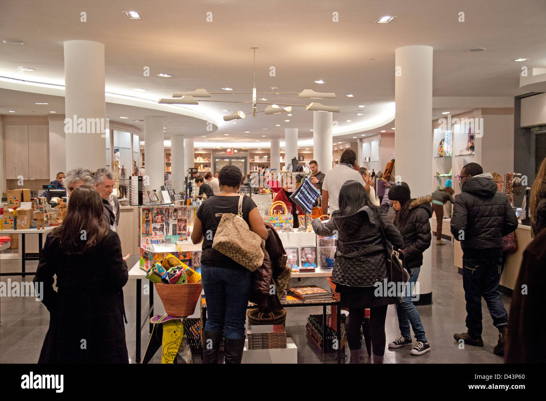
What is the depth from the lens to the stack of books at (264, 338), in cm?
383.8
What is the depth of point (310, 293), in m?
3.965
